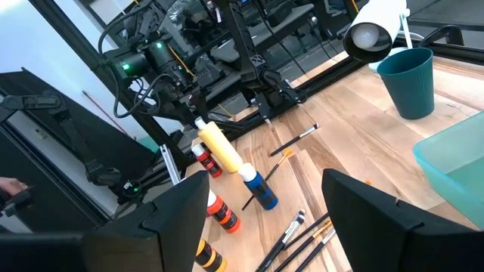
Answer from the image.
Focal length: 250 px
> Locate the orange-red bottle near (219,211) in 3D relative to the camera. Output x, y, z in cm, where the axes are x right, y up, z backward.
(-4.9, -13.8, -44.5)
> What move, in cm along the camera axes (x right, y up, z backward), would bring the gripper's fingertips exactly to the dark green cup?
(28.7, 7.0, -31.5)
